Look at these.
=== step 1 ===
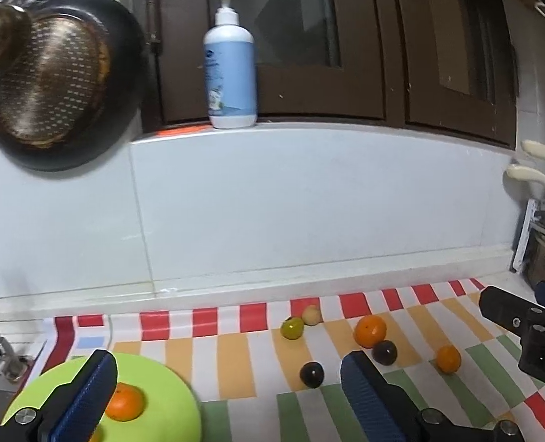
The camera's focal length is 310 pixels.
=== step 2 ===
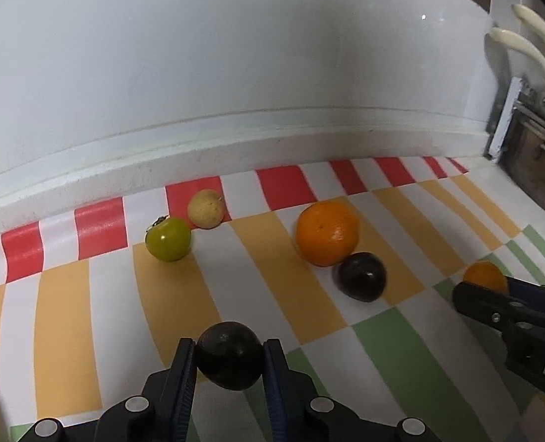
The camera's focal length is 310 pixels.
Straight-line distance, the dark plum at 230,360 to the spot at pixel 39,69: 8.2 inches.
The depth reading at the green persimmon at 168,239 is 7.0 inches.
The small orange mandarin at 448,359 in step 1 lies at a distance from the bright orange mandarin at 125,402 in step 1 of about 14.0 inches.
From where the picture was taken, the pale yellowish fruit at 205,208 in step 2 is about 8.0 inches away.
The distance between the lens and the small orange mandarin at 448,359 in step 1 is 11.4 inches.
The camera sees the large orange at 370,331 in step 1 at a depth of 13.3 inches.
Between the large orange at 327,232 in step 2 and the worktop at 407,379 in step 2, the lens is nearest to the worktop.
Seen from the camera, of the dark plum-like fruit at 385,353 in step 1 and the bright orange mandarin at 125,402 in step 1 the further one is the dark plum-like fruit.
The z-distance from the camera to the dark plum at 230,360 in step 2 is 3.9 inches.
